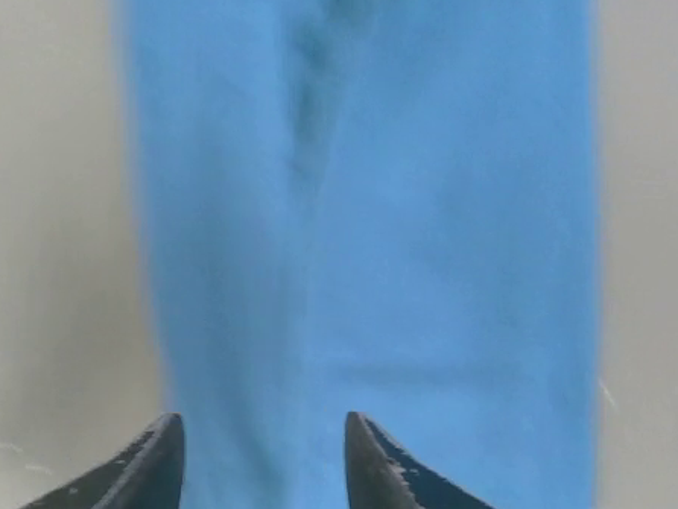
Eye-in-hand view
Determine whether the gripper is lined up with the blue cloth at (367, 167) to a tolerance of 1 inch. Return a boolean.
false

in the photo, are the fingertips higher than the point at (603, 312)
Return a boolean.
false

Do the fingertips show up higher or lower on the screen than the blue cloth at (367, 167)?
lower

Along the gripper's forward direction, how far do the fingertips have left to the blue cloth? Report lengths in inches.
6.5

